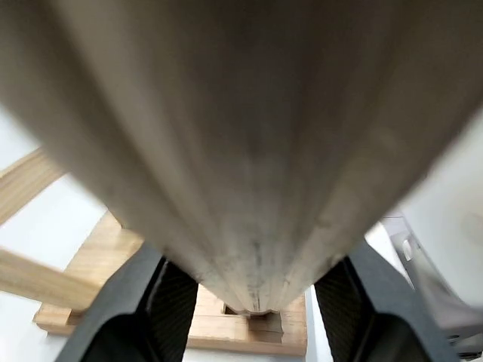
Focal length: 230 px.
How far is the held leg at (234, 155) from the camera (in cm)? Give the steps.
Physical size ≈ 6.2 cm
Edges: (50, 155), (438, 155)
Size in the image = 438 − 50 = 388 px
Distance = focal length × physical size ÷ size in the image = 230 × 6.2 ÷ 388 = 3.7 cm
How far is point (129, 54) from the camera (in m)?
0.027
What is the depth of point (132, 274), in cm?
6.0
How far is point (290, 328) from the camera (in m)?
0.165
